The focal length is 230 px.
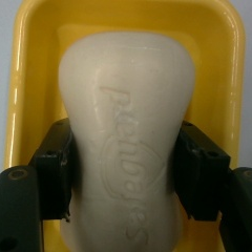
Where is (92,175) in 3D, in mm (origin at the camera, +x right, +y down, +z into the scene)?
(-10, 15, 70)

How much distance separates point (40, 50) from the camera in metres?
0.10

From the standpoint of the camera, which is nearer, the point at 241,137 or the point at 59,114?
the point at 59,114

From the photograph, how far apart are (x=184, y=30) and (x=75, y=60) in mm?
59

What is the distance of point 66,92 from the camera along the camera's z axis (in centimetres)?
7.2

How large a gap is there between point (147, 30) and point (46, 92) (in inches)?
2.19

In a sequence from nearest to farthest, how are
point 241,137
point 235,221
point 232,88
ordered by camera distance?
point 235,221 → point 232,88 → point 241,137

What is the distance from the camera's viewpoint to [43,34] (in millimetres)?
98

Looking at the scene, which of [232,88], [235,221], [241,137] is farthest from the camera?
[241,137]

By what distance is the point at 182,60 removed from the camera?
0.236 feet

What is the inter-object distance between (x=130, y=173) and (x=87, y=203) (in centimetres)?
1.8

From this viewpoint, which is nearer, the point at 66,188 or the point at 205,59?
the point at 66,188

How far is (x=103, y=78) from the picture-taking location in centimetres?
6.5

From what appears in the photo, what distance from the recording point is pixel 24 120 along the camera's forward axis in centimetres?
9.1

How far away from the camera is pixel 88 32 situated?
0.347 ft

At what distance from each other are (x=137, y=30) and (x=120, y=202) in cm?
7.8

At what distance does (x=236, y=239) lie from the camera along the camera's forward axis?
0.217 ft

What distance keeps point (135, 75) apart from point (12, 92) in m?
0.05

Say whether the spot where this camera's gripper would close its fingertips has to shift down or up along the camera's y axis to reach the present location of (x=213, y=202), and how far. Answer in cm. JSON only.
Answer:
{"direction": "down", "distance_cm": 1.7}

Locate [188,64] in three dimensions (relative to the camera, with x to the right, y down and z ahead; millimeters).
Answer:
(19, -19, 74)

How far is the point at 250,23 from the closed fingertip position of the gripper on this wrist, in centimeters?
9.9

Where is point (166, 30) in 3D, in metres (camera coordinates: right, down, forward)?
(0.018, -0.044, 0.107)

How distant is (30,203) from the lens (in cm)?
5.2

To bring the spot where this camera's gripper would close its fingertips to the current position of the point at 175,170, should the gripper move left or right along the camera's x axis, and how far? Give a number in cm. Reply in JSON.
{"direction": "right", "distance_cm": 2.2}

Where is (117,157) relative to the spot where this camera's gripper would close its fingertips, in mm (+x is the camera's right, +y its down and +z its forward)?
(2, 3, -45)

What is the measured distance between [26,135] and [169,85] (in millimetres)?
63
